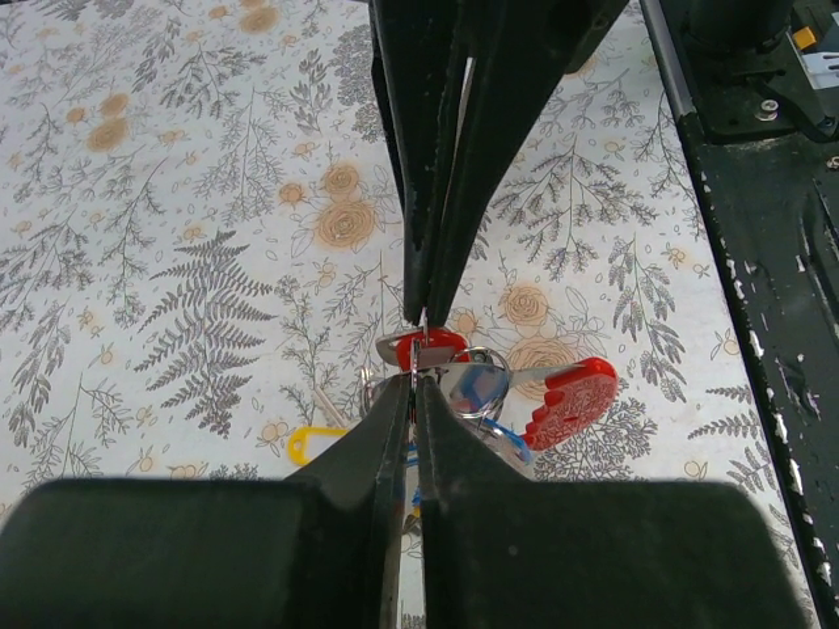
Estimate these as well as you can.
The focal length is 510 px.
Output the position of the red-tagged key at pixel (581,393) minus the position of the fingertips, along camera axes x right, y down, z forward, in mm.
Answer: 57, 6, 23
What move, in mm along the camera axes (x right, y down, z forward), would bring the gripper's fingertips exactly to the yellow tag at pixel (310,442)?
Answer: -61, 51, 145
